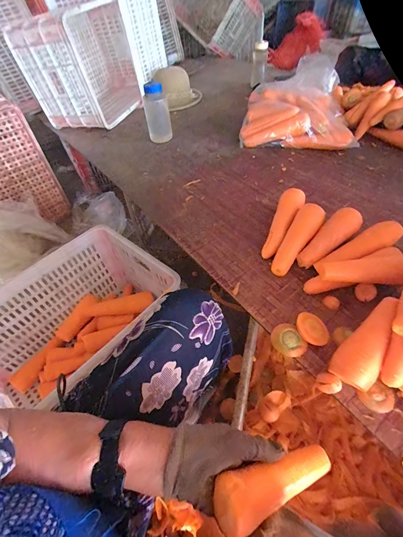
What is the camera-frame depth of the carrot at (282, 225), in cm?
58.7
